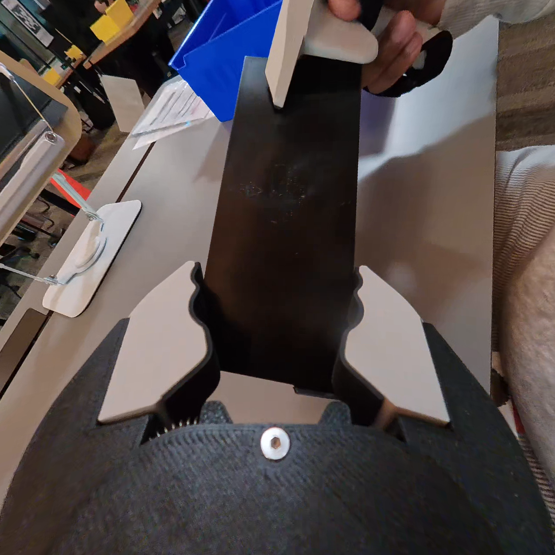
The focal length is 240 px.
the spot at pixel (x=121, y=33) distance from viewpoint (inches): 67.4
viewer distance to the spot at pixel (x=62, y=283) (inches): 16.9
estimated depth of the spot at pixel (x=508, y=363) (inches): 6.6
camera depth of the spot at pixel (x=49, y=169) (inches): 12.7
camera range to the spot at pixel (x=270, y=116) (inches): 5.4
